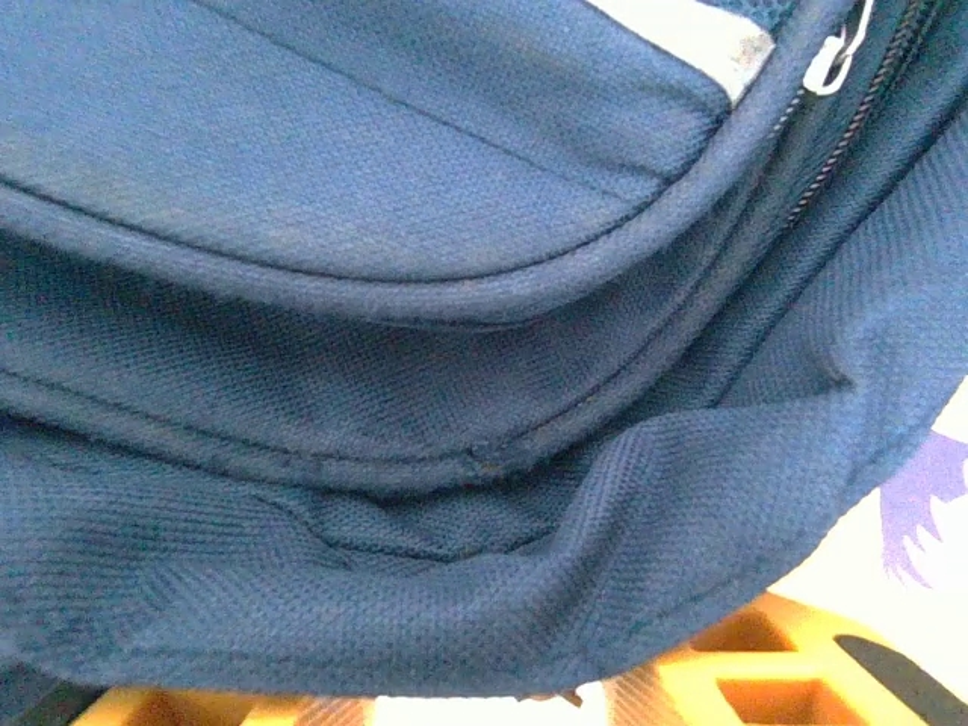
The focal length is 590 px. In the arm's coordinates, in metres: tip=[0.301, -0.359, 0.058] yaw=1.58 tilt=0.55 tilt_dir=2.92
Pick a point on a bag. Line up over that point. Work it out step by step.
Bag: at (519, 446)
Going straight down, the gripper lands at: (482, 574)
Error right in the image: about 0.005 m
Error up in the image: about 0.020 m
Image right, in the arm's axes = (cos(yaw), sin(yaw)) = (cos(1.58), sin(1.58)) = (-0.009, 1.000)
Image up, in the arm's axes = (-sin(yaw), cos(yaw)) = (-1.000, -0.009)
Move = error right * image right + error up * image up = 0.005 * (-0.009, 1.000) + 0.020 * (-1.000, -0.009) = (-0.020, 0.005) m
Goal = tip + move = (0.301, -0.359) + (-0.020, 0.005) = (0.281, -0.354) m
Length of the move = sqrt((-0.020)^2 + 0.005^2) = 0.021 m
Lined up already (within 0.02 m)? 0.021 >= 0.02, so no
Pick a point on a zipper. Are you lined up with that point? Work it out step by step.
Zipper: at (828, 71)
Going straight down, the gripper lands at: (482, 574)
Error right in the image: about 0.043 m
Error up in the image: about 0.072 m
Image right, in the arm's axes = (cos(yaw), sin(yaw)) = (cos(1.58), sin(1.58)) = (-0.009, 1.000)
Image up, in the arm's axes = (-sin(yaw), cos(yaw)) = (-1.000, -0.009)
Move = error right * image right + error up * image up = 0.043 * (-0.009, 1.000) + 0.072 * (-1.000, -0.009) = (-0.072, 0.042) m
Goal = tip + move = (0.301, -0.359) + (-0.072, 0.042) = (0.229, -0.317) m
Length of the move = sqrt((-0.072)^2 + 0.042^2) = 0.083 m
Lined up (within 0.02 m)? 0.083 >= 0.02, so no
